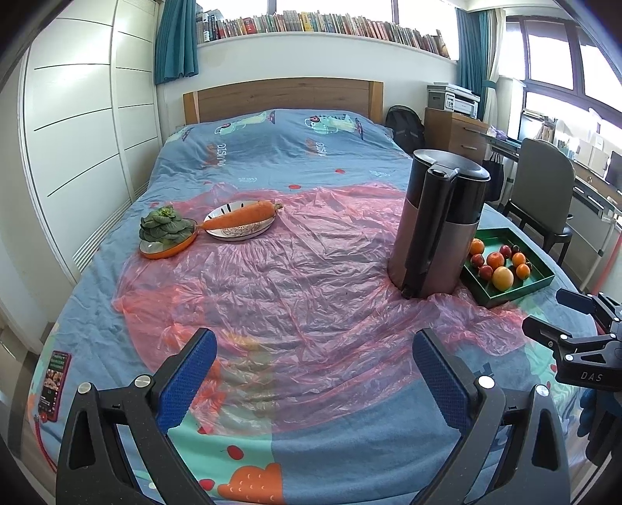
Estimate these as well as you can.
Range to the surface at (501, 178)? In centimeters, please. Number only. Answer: 139.2
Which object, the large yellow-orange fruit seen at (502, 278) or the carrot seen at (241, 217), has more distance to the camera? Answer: carrot
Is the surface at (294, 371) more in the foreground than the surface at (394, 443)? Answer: No.
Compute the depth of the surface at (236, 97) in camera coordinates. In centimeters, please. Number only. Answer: 139.0
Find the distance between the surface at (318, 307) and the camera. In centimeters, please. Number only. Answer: 37.2
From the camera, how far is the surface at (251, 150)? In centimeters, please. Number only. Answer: 108.8
